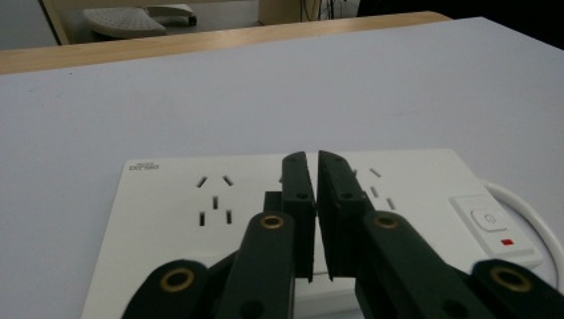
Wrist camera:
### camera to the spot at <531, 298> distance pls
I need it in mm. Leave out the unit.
53

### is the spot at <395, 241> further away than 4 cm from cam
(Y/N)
Y

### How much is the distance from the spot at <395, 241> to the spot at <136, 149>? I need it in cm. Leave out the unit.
18.7

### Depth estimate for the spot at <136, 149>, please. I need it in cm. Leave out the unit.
20.0

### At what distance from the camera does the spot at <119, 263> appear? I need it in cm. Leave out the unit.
11.9

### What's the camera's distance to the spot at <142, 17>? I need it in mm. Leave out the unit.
1576

